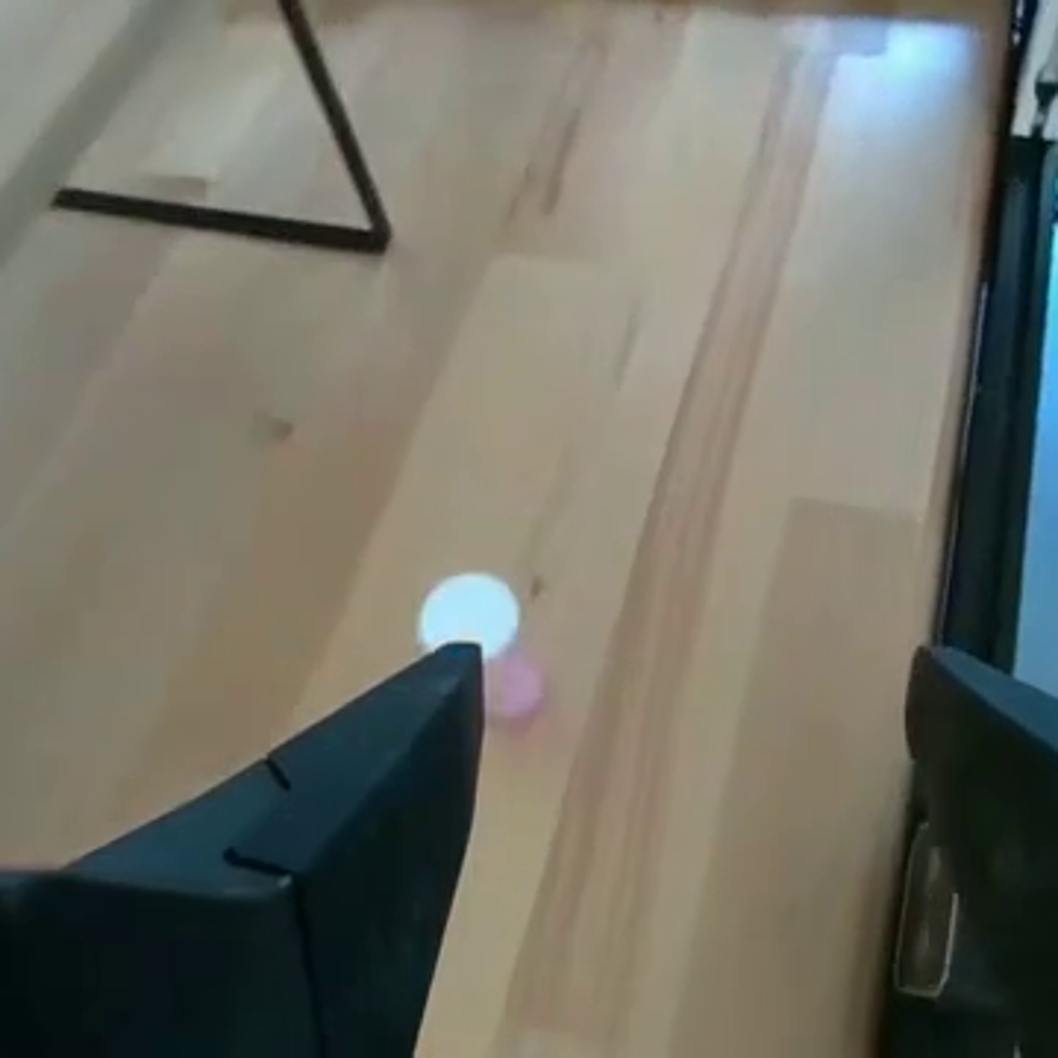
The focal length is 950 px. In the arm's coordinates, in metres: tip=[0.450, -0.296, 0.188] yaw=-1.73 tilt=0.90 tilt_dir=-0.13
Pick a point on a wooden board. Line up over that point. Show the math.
Wooden board: at (609, 401)
Where the gripper would land: (673, 945)
Offset right in the picture ≈ -0.017 m
Offset up in the picture ≈ 0.187 m
Picture right, in the arm's axes = (cos(yaw), sin(yaw)) = (cos(-1.73), sin(-1.73)) = (-0.159, -0.987)
Picture up, in the arm's axes = (-sin(yaw), cos(yaw)) = (0.987, -0.159)
Move = offset right × picture right + offset up × picture up = -0.017 × (-0.159, -0.987) + 0.187 × (0.987, -0.159) = (0.187, -0.013) m
Target = tip + move = (0.450, -0.296) + (0.187, -0.013) = (0.637, -0.309) m
Distance to move = √(0.187² + (-0.013)²) = 0.187 m
Lined up to begin with (within 0.02 m)? 0.187 ≥ 0.02, so no
